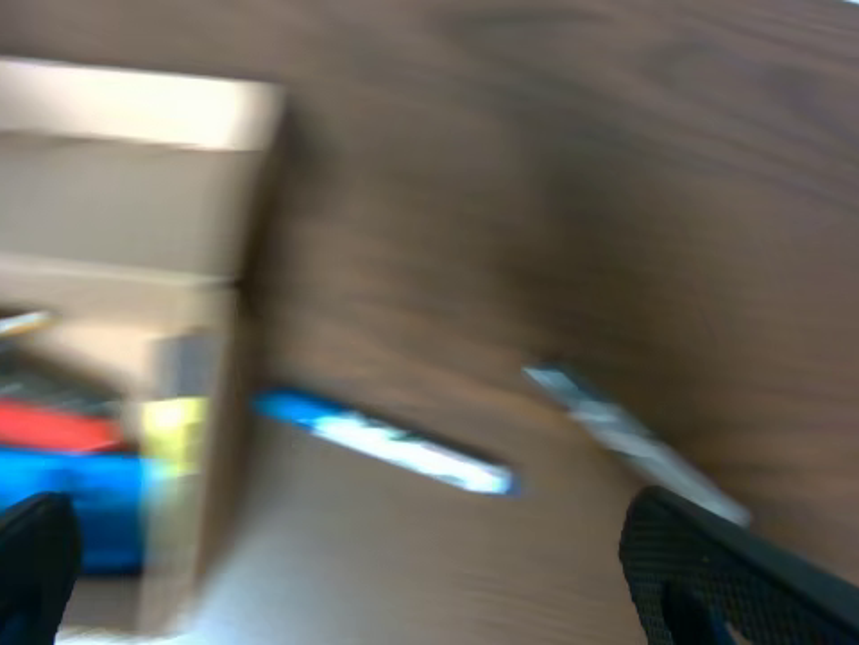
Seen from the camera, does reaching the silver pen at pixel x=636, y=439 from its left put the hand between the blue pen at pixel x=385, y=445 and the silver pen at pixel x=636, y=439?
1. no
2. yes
2.
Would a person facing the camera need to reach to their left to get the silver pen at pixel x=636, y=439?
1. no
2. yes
2.
